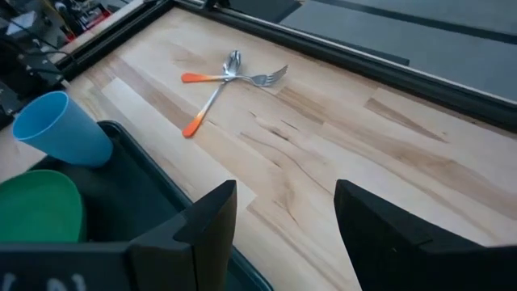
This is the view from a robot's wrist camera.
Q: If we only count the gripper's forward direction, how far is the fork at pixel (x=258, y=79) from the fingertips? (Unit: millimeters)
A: ~340 mm
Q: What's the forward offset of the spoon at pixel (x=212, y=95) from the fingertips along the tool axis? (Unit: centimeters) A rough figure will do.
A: ~34 cm
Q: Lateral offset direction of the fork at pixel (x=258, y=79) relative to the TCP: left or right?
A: Left
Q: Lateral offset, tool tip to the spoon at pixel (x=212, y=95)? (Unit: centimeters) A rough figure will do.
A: Left: 9 cm
